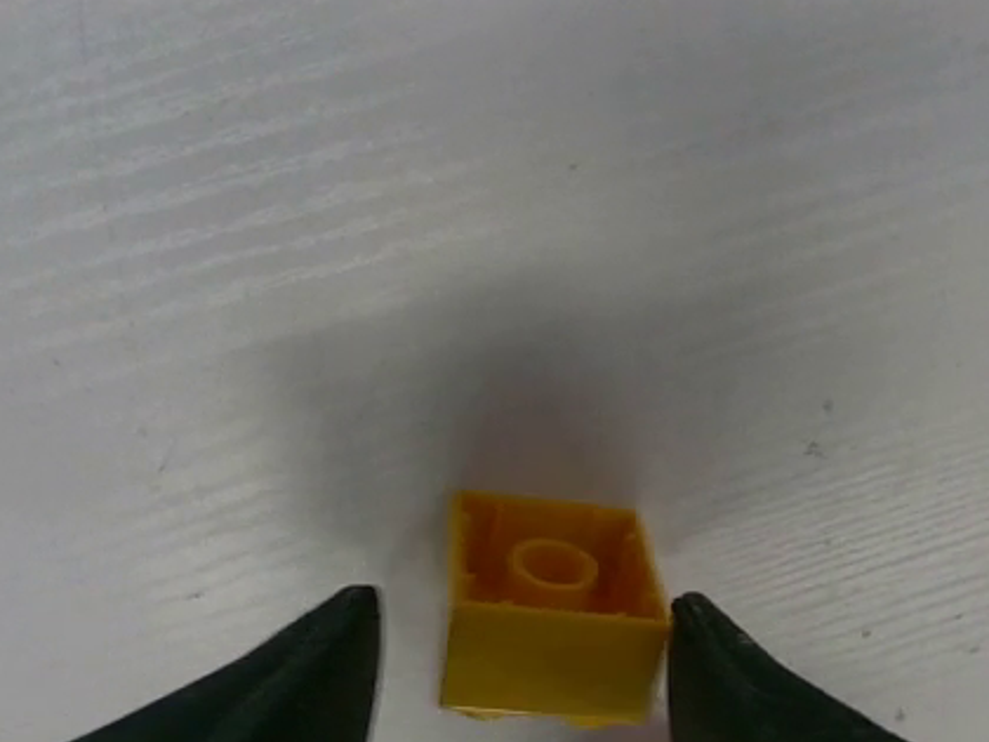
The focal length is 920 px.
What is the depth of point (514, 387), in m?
0.141
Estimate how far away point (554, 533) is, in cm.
15.0
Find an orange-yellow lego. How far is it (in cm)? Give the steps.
Location: (556, 601)
Edge pixels: (450, 604), (667, 615)
Span in the image = √((667 - 450)² + (615 - 604)²) = 217 px
Actual span ≈ 3.2 cm
Distance = focal length · actual span / span in the image = 920 · 3.2 / 217 = 13.6 cm
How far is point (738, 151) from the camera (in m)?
0.126
